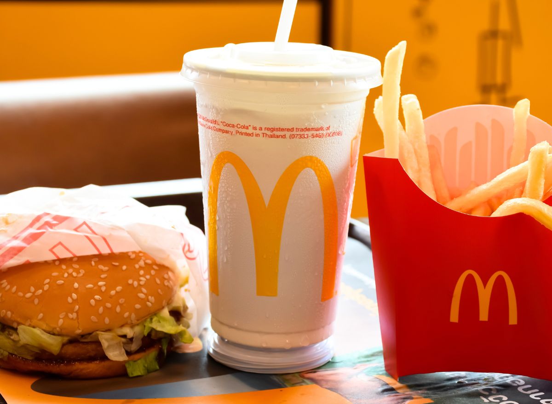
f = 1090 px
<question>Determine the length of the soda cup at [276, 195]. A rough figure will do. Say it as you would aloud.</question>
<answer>one hundred fifty-eight millimetres</answer>
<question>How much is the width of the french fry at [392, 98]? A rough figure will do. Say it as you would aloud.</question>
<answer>seven millimetres</answer>
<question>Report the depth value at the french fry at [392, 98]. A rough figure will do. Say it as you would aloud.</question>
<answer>five hundred twelve millimetres</answer>
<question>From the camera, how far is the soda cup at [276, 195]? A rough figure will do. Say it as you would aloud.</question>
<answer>five hundred eighteen millimetres</answer>
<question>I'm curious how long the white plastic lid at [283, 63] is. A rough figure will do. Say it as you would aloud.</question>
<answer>ninety-four millimetres</answer>
